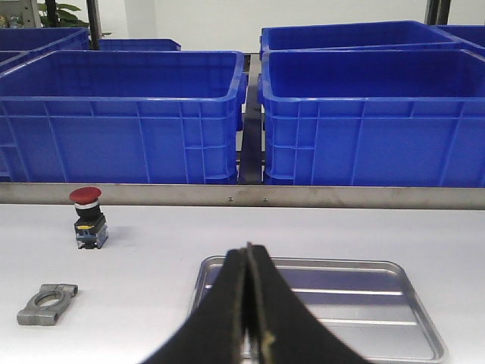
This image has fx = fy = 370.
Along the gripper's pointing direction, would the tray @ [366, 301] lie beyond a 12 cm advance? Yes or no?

Yes

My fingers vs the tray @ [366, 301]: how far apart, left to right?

0.128 m to the right

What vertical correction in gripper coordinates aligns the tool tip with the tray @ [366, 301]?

0.195 m down

